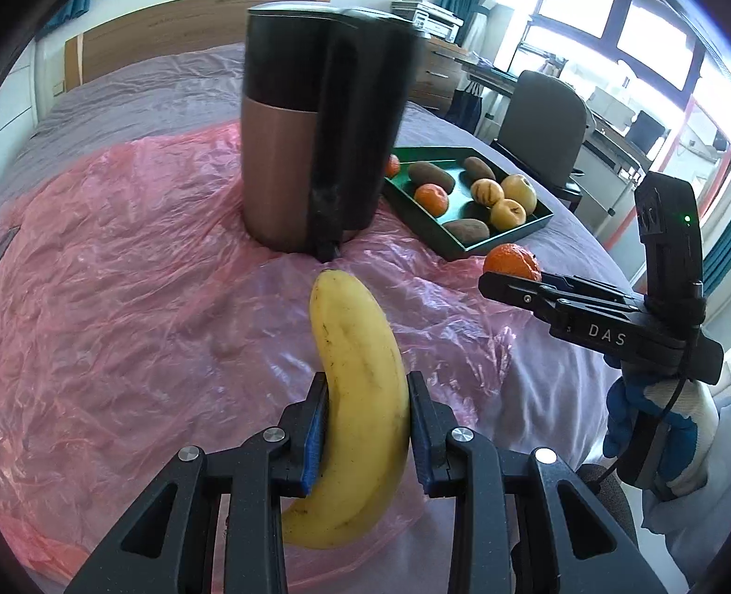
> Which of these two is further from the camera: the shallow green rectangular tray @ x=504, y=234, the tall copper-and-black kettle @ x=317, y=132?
Probably the shallow green rectangular tray.
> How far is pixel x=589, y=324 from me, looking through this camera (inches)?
4.1 in, roughly.
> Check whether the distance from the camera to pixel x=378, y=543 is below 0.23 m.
yes
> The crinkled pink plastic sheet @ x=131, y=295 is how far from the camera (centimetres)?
It's roughly 19.0 cm from the lens.
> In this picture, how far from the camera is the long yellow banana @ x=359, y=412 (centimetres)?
The camera is 9.0 cm from the long yellow banana @ x=359, y=412.
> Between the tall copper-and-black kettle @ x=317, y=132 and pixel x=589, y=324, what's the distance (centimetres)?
Somewhere around 20.3 cm.
